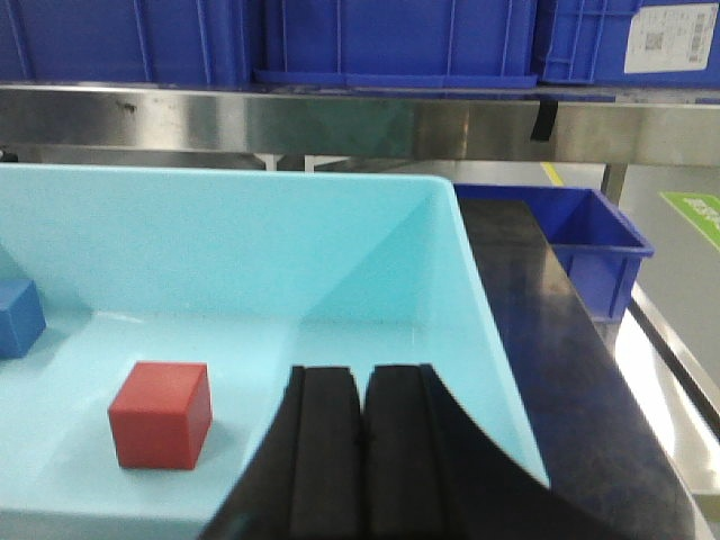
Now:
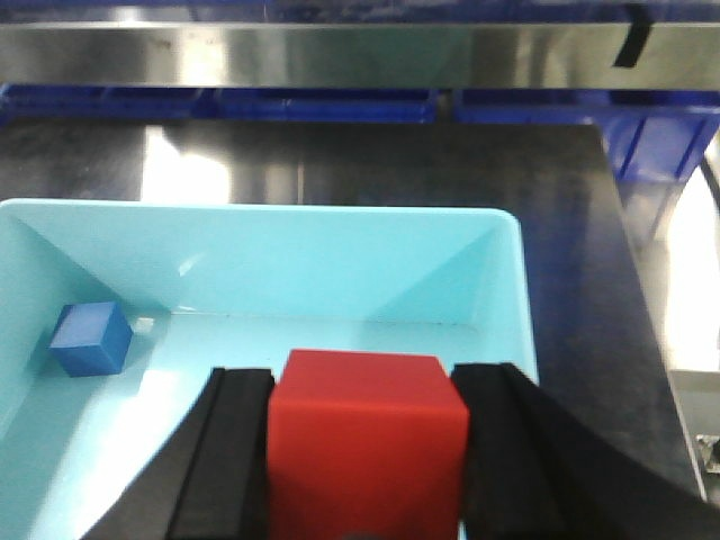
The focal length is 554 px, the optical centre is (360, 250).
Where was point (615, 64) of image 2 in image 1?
[532, 137]
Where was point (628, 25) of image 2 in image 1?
[537, 103]
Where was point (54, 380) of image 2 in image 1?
out of view
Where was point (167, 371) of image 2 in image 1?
[77, 357]
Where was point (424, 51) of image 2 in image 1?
[367, 120]
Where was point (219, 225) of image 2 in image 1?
[160, 193]
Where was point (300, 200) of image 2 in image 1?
hidden
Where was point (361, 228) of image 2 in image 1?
[302, 197]
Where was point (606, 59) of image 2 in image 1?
[525, 132]
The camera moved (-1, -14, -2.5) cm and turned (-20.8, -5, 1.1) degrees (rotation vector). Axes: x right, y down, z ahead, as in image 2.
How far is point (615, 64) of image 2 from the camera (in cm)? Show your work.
In image 1: (532, 137)
Lens distortion: small
Without the rotation = (532, 137) rotated by (20.8, 5, -1.1) degrees = (616, -115)
Parallax in y = -115 − 64 = -179 px
Pixels from centre = -115 − 250 = -365 px
Depth = (focal length × move down − pixels from centre × move ahead) / parallax = (554 × (-14) − (-365) × (-2.5)) / (-179) = (-7756 − 912.5) / (-179) = -8668.5 / (-179) = 48.4 cm
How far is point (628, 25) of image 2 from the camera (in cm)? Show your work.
In image 1: (537, 103)
Lens distortion: small
Without the rotation = (537, 103) rotated by (20.8, 5, -1.1) degrees = (628, -164)
Parallax in y = -164 − 25 = -189 px
Pixels from centre = -164 − 250 = -414 px
Depth = (focal length × move down − pixels from centre × move ahead) / parallax = (554 × (-14) − (-414) × (-2.5)) / (-189) = (-7756 − 1035) / (-189) = -8791 / (-189) = 46.5 cm
